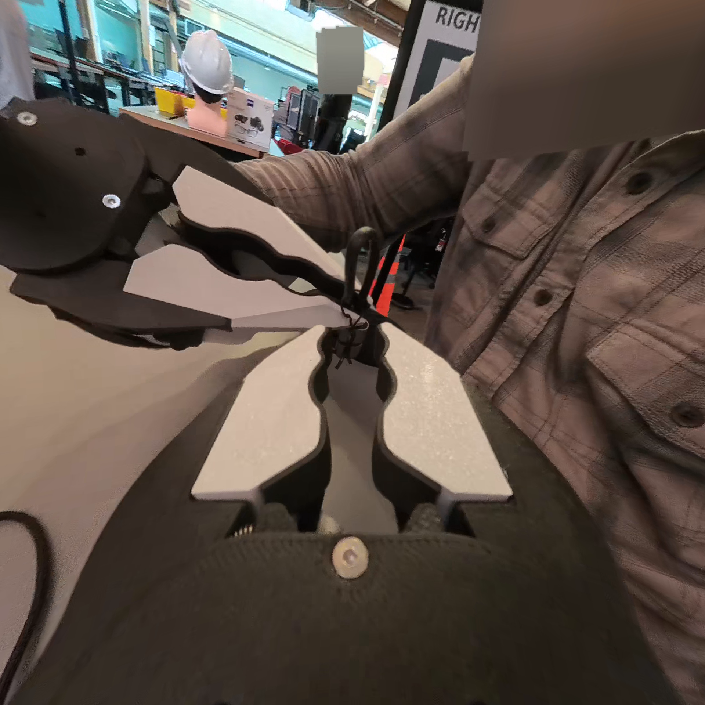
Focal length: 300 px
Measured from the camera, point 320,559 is two inches away.
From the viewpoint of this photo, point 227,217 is five inches away.
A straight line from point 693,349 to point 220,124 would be seventy-nine inches long.
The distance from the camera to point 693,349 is six inches.
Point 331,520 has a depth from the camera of nine inches.
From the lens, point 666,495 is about seven inches away.
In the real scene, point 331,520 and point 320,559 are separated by eight inches, point to point.
